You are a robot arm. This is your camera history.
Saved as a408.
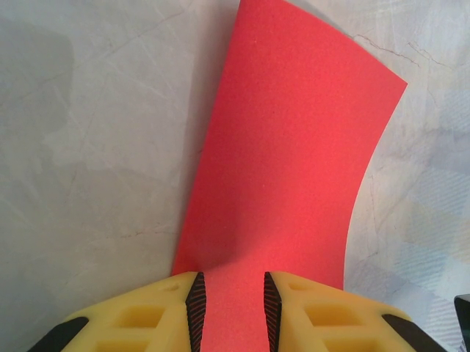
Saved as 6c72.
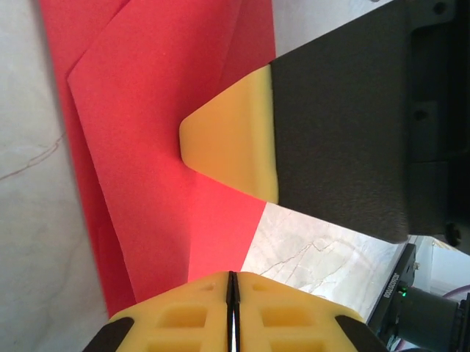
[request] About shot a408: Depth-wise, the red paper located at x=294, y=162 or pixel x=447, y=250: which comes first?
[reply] The red paper located at x=294, y=162.
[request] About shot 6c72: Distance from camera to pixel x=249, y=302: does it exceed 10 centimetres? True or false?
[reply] False.
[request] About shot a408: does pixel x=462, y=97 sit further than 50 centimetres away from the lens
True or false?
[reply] False.
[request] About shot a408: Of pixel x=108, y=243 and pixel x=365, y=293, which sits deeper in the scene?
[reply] Pixel x=365, y=293.
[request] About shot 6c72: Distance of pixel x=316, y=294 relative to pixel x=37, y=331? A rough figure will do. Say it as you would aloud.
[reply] Seventeen centimetres.
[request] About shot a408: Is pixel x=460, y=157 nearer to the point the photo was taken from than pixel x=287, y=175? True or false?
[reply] False.
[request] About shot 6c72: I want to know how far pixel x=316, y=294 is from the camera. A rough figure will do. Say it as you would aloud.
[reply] Twenty centimetres.
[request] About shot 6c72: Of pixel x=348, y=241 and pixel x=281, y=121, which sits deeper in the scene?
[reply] Pixel x=348, y=241.
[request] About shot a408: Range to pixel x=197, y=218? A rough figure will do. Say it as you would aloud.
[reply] Nine centimetres.
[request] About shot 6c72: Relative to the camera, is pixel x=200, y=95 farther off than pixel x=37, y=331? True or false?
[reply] True.
